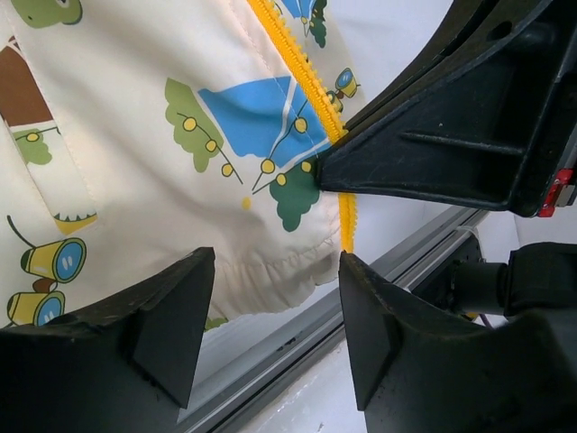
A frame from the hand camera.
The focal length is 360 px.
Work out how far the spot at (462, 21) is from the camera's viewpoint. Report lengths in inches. 5
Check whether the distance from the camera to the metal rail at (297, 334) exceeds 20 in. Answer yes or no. No
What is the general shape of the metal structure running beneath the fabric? Long, straight and narrow
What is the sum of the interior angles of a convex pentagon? The interior angles of a convex pentagon sum to 540 degrees.
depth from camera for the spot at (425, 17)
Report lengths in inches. 20
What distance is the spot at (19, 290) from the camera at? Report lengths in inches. 6
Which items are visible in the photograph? Printed fabric, yellow trim, black gripper parts, metal rail, white surface
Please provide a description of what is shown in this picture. A black robotic gripper is positioned at the yellow-trimmed edge of a cream fabric item printed with cartoon designs, with a metal rail and a white surface beneath it.
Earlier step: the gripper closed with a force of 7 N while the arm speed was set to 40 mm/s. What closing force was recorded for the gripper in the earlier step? The recorded closing force was 7 N.
